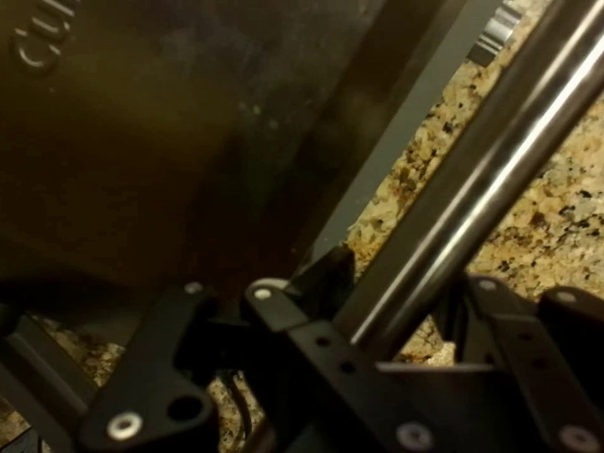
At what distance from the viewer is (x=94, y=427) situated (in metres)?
0.08

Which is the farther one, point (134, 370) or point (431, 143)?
point (431, 143)

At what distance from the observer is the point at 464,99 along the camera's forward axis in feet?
0.96

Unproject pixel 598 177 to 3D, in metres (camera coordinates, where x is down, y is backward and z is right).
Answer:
(-0.033, -0.314, 0.201)

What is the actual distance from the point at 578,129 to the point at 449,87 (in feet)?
0.30

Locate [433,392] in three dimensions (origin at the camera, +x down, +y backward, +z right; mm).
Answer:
(33, -92, 26)

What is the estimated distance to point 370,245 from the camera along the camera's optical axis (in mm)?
330

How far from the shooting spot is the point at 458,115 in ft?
0.98

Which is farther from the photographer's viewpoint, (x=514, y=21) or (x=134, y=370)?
(x=514, y=21)

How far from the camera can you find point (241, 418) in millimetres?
394

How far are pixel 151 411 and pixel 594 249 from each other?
13.66 inches

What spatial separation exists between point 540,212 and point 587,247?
0.156 ft

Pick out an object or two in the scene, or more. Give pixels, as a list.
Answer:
- steel handle [480,183]

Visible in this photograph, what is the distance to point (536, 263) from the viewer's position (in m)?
0.34

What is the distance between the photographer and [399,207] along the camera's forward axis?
320mm

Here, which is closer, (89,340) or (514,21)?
(514,21)

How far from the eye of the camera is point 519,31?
0.28 m

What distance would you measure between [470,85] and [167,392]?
270 millimetres
